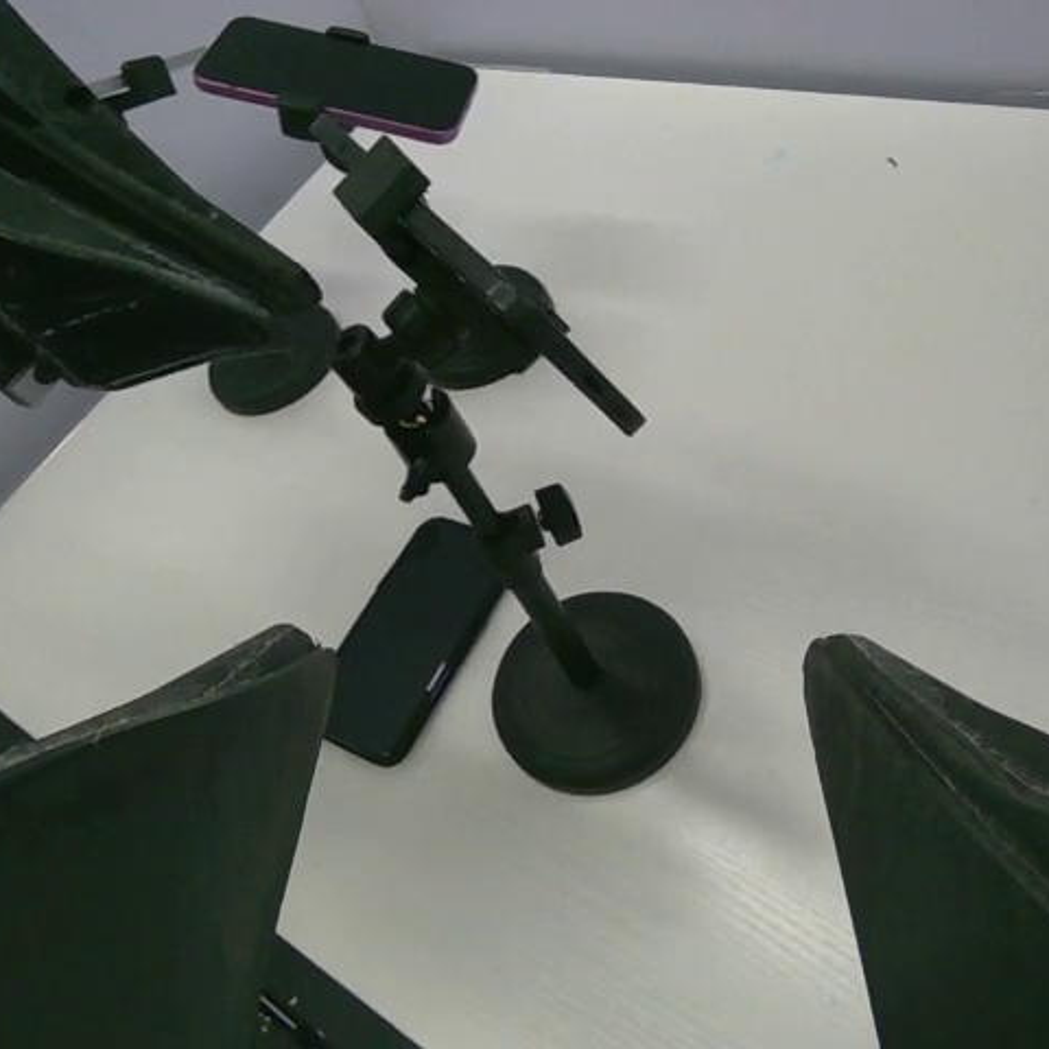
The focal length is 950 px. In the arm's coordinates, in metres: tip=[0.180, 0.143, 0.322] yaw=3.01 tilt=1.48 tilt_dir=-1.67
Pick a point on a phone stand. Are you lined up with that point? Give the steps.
Phone stand: pixel (597, 693)
Where the gripper would land if lowered straight down: (801, 969)
Error right in the picture: about -0.087 m
Error up in the picture: about 0.134 m
Picture right, in the arm's axes = (cos(yaw), sin(yaw)) = (cos(3.01), sin(3.01)) = (-0.991, 0.131)
Picture up, in the arm's axes = (-sin(yaw), cos(yaw)) = (-0.131, -0.991)
Move = error right * picture right + error up * picture up = -0.087 * (-0.991, 0.131) + 0.134 * (-0.131, -0.991) = (0.069, -0.144) m
Goal = tip + move = (0.180, 0.143) + (0.069, -0.144) = (0.249, -0.001) m
Distance to move = sqrt(0.069^2 + (-0.144)^2) = 0.160 m
Lined up (within 0.02 m)? 0.160 >= 0.02, so no
